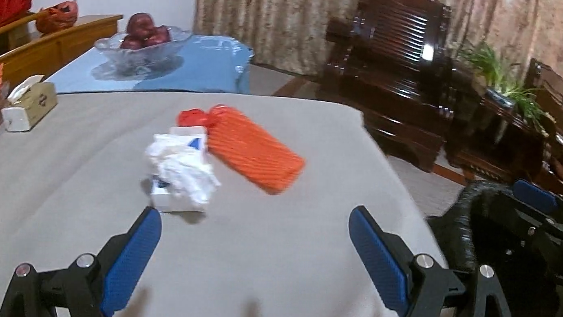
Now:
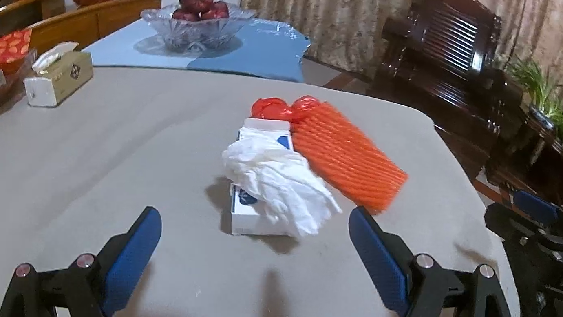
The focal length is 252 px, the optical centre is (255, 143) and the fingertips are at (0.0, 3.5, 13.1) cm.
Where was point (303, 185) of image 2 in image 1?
[192, 168]
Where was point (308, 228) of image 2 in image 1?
[199, 199]
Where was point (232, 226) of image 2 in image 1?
[155, 205]
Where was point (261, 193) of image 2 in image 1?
[167, 177]
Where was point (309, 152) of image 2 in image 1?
[219, 149]
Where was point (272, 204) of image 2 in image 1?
[175, 184]
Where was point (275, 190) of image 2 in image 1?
[174, 174]
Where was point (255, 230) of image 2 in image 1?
[171, 207]
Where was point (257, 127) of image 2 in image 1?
[178, 133]
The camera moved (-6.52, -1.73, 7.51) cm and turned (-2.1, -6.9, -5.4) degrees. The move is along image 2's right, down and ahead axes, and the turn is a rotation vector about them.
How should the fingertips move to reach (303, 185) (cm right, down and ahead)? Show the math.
In image 1: (192, 168)
Lens distortion: small
With the camera's turn undone = (192, 168) rotated by (2.1, 6.9, 5.4) degrees = (222, 154)
Disparity in x = 222 - 303 = -81 px
Pixels from centre = 222 - 255 = -33 px
Depth = (focal length * move right - pixels from centre * move ahead) / disparity = (252 * (-6.52) - (-33) * 7.51) / (-81) = (-1643.04 - (-247.83)) / (-81) = -1395.21 / (-81) = 17.2 cm
Right of the camera = (x - centre x) * depth / focal length = (303 - 255) * 17.2 / 252 = 3.3 cm
Down from the camera = (y - centre y) * depth / focal length = (185 - 143) * 17.2 / 252 = 2.9 cm
Offset = (right, down, depth) - fingertips = (3.3, 2.9, 17.2) - (0.0, 3.5, 13.1) = (3.3, -0.6, 4.1) cm
Between the fingers? no
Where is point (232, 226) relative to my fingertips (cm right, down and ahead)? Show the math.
In image 1: (155, 205)
Lens distortion: too large to triangulate
Depth ≈ 18.9 cm
Right of the camera ≈ -1.8 cm
Down from the camera ≈ 6.4 cm
Offset = (right, down, depth) - fingertips = (-1.8, 6.4, 18.9) - (0.0, 3.5, 13.1) = (-1.8, 2.9, 5.8) cm
Between the fingers? no
